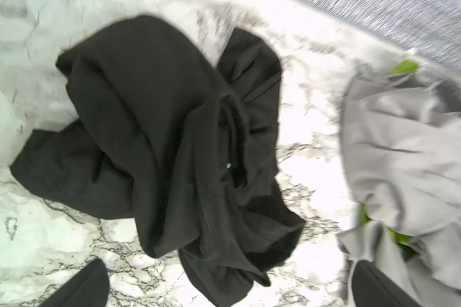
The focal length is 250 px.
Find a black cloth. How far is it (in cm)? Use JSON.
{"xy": [164, 156], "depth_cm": 19.2}
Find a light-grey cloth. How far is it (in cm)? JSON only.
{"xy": [438, 159], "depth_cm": 30.7}
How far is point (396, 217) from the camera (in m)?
0.295
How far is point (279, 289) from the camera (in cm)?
27.0
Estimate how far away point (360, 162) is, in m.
0.328
